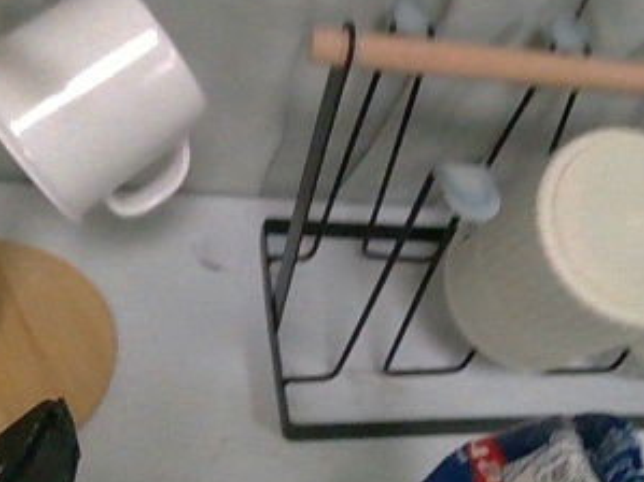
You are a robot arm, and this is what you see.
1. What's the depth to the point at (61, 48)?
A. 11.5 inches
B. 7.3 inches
A
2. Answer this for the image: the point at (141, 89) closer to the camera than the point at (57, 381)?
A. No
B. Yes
B
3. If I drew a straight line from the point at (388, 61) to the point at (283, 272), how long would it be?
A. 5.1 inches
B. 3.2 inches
A
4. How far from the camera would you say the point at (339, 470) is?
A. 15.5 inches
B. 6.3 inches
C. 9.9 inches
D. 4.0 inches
A
